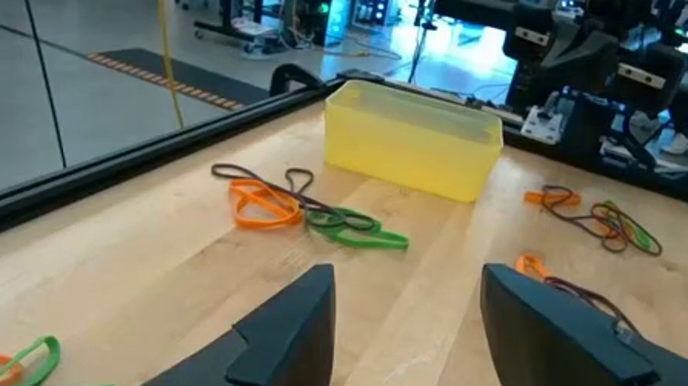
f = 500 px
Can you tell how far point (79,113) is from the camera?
about 261.8 cm
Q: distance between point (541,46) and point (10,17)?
about 434.8 cm
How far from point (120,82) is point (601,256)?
about 318.5 cm
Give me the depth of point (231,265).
about 35.7 cm
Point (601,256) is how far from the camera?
about 46.3 cm
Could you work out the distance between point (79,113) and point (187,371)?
about 291.8 cm
